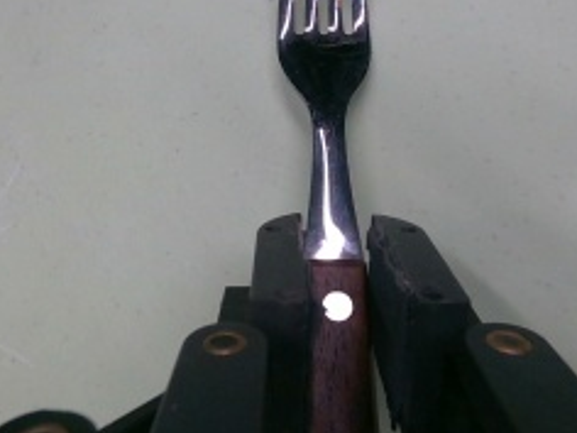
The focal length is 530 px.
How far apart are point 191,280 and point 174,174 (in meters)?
0.028

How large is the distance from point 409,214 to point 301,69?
47 millimetres

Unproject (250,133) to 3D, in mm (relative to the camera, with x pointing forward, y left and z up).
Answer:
(137, 10, 21)

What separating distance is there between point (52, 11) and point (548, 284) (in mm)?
157

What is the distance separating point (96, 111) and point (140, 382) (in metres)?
0.075

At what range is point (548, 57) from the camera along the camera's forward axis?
0.429ft

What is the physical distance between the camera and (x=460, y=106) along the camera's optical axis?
13.0 cm

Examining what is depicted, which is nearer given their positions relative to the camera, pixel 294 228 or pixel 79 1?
pixel 294 228

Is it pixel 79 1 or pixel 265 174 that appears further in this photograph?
pixel 79 1

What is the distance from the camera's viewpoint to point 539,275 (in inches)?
4.50

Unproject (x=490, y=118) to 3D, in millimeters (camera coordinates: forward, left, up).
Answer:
(128, -49, 24)

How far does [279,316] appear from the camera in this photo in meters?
0.074

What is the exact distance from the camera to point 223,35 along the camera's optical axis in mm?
149

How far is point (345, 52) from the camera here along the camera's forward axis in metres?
0.138

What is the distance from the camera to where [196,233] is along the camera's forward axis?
0.131 metres

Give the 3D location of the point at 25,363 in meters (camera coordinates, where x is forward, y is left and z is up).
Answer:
(0.127, 0.063, -0.035)

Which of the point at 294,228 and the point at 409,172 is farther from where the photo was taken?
the point at 409,172

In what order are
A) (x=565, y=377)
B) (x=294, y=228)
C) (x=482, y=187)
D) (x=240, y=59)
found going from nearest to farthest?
(x=565, y=377)
(x=294, y=228)
(x=482, y=187)
(x=240, y=59)

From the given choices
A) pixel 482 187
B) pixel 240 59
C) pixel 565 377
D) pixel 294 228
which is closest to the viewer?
pixel 565 377

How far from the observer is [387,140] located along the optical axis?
13.1cm

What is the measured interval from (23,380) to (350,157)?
0.095 meters

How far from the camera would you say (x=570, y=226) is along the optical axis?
0.383 ft

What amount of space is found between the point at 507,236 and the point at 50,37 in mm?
139
